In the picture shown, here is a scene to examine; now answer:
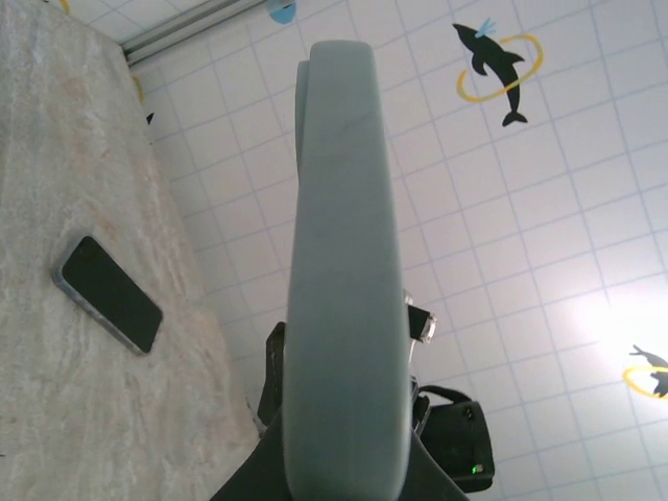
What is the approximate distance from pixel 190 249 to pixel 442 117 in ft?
1.528

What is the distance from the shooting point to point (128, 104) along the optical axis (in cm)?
62.9

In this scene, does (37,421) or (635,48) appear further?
(635,48)

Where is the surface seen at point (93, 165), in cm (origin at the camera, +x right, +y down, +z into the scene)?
(-30.3, -11.0, 51.3)

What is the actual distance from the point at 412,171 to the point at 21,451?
23.62 inches

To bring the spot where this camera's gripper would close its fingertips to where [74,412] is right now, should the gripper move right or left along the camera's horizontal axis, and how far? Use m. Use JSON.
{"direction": "left", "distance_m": 0.245}

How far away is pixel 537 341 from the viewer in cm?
68.5

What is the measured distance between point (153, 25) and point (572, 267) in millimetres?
801

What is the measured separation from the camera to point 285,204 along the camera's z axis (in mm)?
721

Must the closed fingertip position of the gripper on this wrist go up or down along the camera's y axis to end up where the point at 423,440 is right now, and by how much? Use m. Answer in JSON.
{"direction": "down", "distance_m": 0.111}

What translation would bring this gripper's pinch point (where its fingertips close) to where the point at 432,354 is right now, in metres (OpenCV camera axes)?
(0.173, 0.145, 0.621)

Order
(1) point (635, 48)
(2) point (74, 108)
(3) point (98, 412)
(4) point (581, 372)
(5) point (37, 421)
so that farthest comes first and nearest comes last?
(4) point (581, 372), (1) point (635, 48), (2) point (74, 108), (3) point (98, 412), (5) point (37, 421)

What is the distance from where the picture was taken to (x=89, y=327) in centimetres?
42.8

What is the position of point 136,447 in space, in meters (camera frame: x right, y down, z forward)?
(-0.212, 0.210, 0.437)

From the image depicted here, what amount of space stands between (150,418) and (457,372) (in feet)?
1.618

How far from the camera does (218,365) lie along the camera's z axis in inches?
25.43

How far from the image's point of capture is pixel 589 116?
629 mm

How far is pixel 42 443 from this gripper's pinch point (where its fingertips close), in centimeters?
37.5

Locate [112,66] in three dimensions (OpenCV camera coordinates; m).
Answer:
(-0.338, -0.285, 0.620)

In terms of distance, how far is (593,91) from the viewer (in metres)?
0.623

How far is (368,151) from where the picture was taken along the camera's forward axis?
6.2cm

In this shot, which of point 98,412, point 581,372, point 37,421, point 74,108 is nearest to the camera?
point 37,421

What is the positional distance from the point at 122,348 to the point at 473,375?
55.3cm

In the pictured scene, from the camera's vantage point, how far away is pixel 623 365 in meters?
0.668

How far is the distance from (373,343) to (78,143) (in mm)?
570

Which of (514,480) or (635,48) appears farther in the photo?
(514,480)

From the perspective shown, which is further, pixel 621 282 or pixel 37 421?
pixel 621 282
